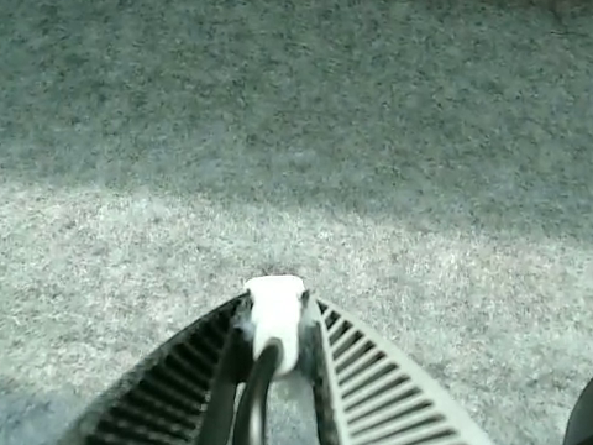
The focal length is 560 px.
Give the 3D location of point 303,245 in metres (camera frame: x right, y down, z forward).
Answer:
(0.003, 0.009, 0.216)

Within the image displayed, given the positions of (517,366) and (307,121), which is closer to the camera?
(517,366)

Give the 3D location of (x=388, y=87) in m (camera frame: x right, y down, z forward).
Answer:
(0.043, -0.062, 0.259)

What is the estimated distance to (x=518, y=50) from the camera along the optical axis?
0.282 meters

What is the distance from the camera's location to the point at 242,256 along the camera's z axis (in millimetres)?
211

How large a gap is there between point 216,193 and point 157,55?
75mm

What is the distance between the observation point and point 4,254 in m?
0.199

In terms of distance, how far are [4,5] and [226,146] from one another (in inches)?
4.81

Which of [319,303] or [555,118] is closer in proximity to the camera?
[319,303]

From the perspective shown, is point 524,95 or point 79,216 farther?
point 524,95

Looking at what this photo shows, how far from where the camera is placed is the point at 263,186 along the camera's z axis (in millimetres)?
226

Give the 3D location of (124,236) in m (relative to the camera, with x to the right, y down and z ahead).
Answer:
(-0.064, 0.005, 0.208)

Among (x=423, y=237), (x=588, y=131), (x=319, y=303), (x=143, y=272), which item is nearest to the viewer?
(x=319, y=303)

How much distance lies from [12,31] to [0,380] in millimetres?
152

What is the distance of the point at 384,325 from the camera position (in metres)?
0.205

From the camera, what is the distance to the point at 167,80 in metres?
0.244

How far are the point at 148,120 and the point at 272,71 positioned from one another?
0.061 meters

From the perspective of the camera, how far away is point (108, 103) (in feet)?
0.769

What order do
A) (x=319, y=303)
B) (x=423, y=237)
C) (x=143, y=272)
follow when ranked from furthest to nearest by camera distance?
1. (x=423, y=237)
2. (x=143, y=272)
3. (x=319, y=303)

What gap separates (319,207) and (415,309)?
55 mm

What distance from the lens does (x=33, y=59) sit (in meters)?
0.240

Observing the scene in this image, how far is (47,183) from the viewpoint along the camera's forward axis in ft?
0.702
